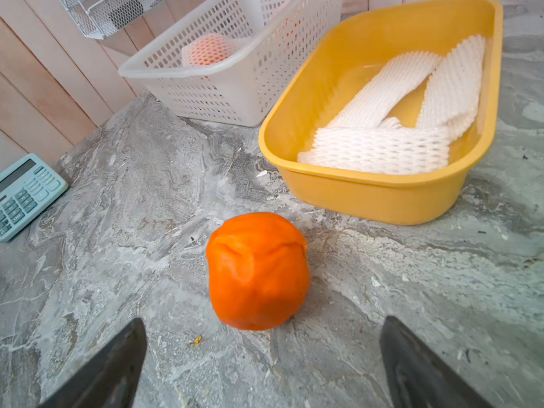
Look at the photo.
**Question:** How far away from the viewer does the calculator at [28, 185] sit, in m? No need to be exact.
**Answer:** around 0.46 meters

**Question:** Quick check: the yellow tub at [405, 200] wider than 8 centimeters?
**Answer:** yes

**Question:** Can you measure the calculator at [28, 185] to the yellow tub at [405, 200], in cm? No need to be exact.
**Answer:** around 59 centimeters

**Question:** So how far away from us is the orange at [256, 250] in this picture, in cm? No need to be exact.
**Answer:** around 16 centimeters

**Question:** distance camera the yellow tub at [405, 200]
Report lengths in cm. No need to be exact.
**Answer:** around 17 centimeters

